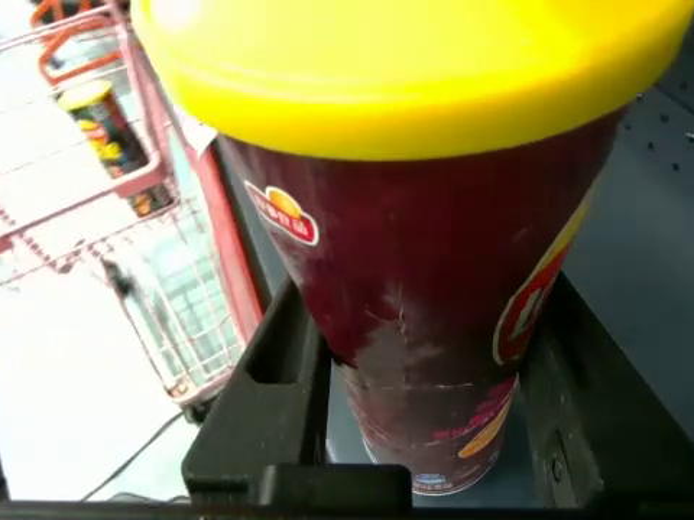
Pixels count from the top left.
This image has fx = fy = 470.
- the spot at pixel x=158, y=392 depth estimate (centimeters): 128.4
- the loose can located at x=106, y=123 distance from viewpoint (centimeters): 69.0
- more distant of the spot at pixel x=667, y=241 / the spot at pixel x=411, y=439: spot at pixel x=667, y=241
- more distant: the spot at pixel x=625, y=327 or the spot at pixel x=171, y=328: spot at pixel x=171, y=328
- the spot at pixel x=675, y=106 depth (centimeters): 30.0
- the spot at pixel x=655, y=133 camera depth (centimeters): 32.1
